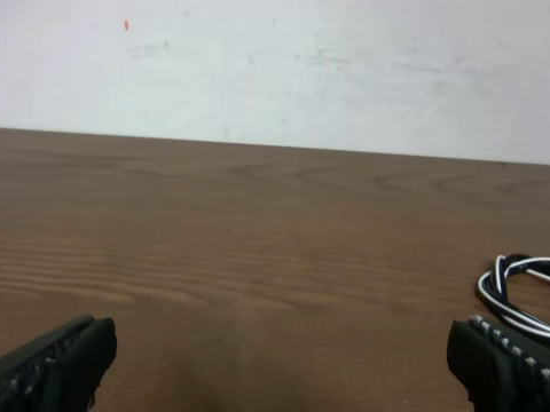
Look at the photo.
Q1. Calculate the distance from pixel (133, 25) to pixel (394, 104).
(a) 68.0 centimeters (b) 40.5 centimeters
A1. (b)

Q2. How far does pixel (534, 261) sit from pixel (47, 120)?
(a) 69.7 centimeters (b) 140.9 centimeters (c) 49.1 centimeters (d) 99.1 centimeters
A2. (a)

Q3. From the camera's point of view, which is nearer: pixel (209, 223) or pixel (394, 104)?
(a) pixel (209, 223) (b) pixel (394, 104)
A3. (a)

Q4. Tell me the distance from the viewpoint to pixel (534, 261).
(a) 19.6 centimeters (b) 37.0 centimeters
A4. (b)

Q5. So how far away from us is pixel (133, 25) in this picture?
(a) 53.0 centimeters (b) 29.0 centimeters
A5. (a)

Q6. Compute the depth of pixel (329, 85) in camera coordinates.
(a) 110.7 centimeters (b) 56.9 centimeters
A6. (b)

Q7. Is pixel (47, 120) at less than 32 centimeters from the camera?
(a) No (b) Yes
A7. (a)

